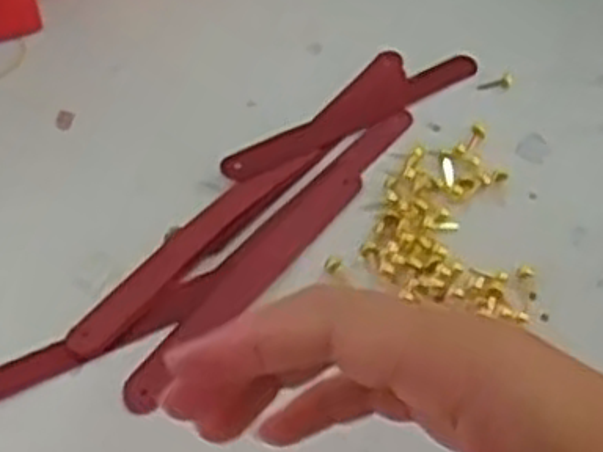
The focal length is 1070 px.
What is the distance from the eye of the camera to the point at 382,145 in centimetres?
46.1

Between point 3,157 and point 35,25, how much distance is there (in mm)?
85

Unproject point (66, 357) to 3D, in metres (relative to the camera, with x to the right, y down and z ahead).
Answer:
(-0.085, 0.047, 0.399)

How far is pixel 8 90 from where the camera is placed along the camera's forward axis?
496 millimetres

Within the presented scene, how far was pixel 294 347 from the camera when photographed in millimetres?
258

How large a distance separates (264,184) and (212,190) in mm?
23

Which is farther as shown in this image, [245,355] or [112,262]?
[112,262]

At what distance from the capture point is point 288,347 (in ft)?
0.848

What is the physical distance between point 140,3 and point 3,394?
234 millimetres

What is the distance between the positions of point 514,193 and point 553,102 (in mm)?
59

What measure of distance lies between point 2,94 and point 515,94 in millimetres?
234

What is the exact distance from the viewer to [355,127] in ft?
1.526

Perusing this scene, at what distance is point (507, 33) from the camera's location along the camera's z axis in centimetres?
49.9

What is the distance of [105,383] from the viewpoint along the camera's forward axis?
38.9 cm

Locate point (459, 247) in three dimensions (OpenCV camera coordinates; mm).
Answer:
(62, 8, 418)

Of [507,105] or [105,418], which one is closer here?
[105,418]

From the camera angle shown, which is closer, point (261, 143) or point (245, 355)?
point (245, 355)

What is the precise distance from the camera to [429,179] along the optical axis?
17.21 inches

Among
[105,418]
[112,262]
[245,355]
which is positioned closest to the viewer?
[245,355]

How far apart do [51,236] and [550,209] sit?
0.661 feet

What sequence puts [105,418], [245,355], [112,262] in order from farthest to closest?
[112,262]
[105,418]
[245,355]

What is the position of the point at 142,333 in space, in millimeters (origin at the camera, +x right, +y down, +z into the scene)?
(-58, 39, 401)

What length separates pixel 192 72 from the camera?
0.509 meters
